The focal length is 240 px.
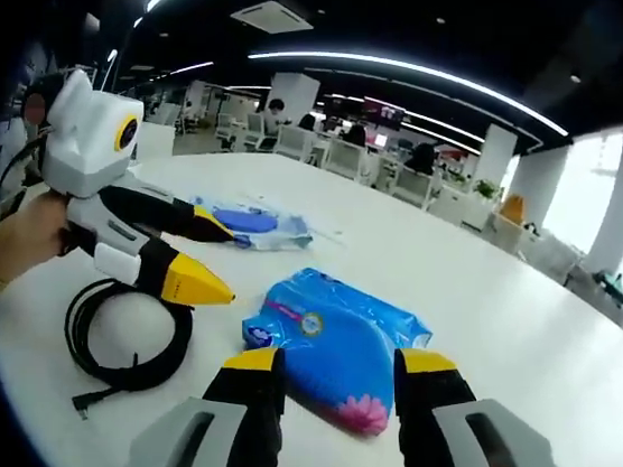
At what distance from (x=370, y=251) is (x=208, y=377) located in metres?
0.347

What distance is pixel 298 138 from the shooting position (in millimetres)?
3091

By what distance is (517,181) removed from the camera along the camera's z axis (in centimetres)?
368.2

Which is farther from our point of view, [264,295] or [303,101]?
[303,101]

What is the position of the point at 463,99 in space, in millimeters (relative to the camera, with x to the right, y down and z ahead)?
(3095, -2930, 3691)

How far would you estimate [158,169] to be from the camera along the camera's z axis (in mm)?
585

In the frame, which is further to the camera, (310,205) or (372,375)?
(310,205)

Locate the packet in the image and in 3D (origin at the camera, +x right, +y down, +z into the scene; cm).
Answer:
(257, 225), at (-8.7, -1.3, 37.5)

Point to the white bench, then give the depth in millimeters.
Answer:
(514,343), 245 millimeters

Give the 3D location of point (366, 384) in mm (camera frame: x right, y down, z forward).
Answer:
(34, 98, 129)

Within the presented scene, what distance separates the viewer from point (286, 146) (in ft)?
10.514

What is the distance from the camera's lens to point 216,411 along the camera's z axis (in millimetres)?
55

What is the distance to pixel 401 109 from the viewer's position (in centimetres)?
300.0

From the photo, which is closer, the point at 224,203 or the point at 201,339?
the point at 201,339

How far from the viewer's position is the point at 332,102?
3492 mm

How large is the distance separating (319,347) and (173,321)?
0.467ft

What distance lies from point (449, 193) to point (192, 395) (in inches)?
123.25

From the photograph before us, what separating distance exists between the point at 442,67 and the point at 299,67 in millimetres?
3352

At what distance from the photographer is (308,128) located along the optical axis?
127.55 inches
